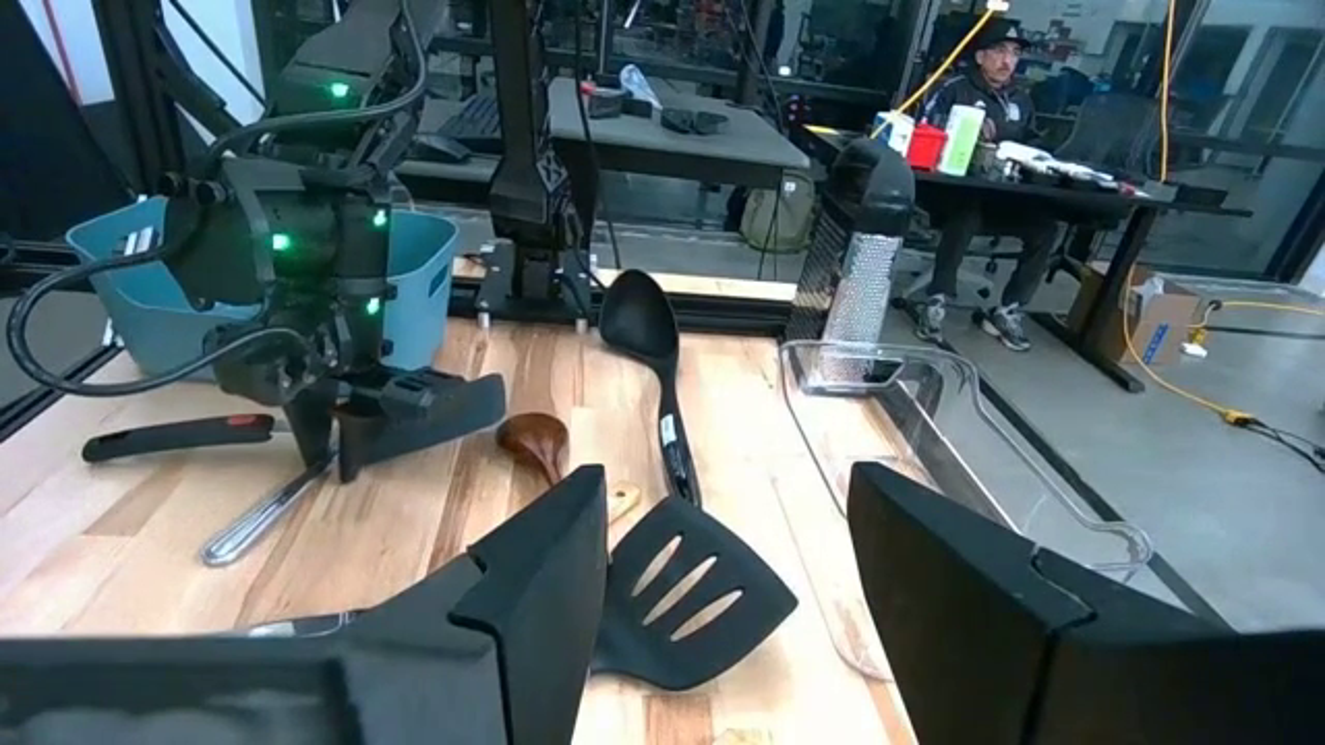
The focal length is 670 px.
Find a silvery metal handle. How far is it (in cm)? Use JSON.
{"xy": [232, 541], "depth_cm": 42.7}
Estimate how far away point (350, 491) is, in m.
0.487
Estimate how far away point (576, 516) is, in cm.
8.3
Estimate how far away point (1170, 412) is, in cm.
290.0
